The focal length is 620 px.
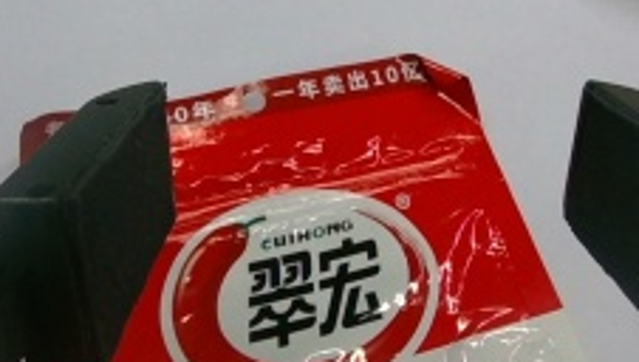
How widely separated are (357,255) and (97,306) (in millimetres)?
124

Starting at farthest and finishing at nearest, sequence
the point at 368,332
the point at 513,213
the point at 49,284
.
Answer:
1. the point at 513,213
2. the point at 368,332
3. the point at 49,284

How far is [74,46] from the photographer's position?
0.23m

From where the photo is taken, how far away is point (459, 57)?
24.4 centimetres

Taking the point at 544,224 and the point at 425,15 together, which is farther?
the point at 425,15

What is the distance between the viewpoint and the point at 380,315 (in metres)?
0.19

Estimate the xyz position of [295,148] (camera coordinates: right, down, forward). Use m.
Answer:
(-0.008, -0.011, 0.209)

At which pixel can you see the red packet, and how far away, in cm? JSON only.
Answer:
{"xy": [357, 332], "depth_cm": 18.7}

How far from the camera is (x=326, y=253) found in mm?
197

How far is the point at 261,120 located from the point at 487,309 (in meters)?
0.10

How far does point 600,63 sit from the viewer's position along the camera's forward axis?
0.25 metres

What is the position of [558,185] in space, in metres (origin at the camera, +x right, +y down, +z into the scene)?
(0.086, 0.001, 0.218)

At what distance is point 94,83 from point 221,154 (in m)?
0.06

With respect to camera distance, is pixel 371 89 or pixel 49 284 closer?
pixel 49 284

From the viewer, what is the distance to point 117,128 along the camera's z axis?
0.09m

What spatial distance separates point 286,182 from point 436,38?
0.308 feet

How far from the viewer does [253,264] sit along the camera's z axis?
0.19 metres

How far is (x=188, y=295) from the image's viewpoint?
0.610 feet
